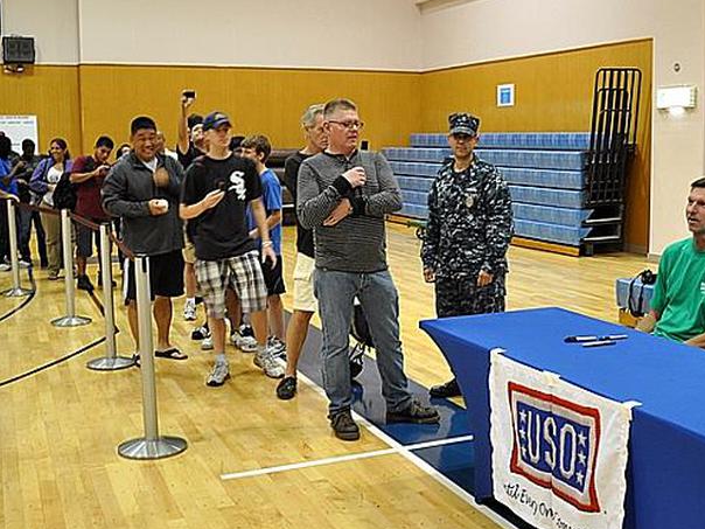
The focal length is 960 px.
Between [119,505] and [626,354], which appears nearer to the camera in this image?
[626,354]

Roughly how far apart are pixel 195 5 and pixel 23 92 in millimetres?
3199

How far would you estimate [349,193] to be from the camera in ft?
15.1

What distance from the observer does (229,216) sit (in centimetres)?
581

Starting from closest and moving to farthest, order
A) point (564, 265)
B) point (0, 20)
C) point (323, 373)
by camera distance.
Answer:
point (323, 373), point (564, 265), point (0, 20)

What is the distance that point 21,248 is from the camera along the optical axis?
11.6 meters

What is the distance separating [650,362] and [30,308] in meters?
6.95

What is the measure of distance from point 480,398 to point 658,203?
330 inches

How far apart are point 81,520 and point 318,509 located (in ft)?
3.16

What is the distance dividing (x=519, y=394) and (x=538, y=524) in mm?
473

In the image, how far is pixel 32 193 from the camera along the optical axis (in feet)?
36.7

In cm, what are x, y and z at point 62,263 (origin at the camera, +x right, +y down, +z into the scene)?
(-325, -1, 1105)

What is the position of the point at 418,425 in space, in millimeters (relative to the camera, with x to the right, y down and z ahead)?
(351, 855, 5089)

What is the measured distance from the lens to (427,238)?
540 centimetres

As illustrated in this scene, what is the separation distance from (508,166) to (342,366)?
9.55 meters

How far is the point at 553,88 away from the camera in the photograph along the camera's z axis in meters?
14.2

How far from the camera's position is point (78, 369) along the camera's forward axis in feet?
21.7

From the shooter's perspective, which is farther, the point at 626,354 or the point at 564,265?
the point at 564,265

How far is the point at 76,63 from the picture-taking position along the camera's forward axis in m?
16.4

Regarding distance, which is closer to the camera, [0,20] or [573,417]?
[573,417]

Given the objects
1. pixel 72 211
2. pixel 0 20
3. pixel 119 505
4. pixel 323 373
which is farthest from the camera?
pixel 0 20

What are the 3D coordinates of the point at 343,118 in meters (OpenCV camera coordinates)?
(-0.04, -0.71, 4.69)

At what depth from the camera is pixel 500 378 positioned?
11.5 ft
